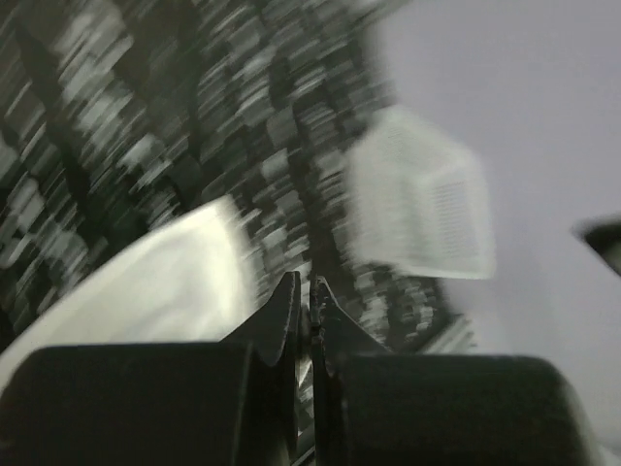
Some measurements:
<question>Estimate the real-world distance between point [387, 16] and point [20, 196]. No need to be exact.</question>
<answer>Roughly 32 inches</answer>
<question>the depth at point [406, 47]? No need to be exact.</question>
<answer>Roughly 33 inches</answer>
<question>Depth estimate for point [44, 281], please. No need to be exact.</question>
<answer>Roughly 14 inches</answer>
<question>When you look at this photo, can you tell me which of the two, point [20, 196] or point [279, 193], is positioned farther away from the camera that took it?</question>
<answer>Point [279, 193]</answer>
<question>Of point [310, 171] and point [387, 16], which sits deeper in the scene?</question>
<answer>Point [387, 16]</answer>
<question>How far into the scene is point [295, 349], counting from the camera? No need to be exact.</question>
<answer>Roughly 3 inches</answer>
<question>Distance, point [295, 349] to point [310, 171]? No need to be exact.</question>
<answer>Roughly 23 inches</answer>
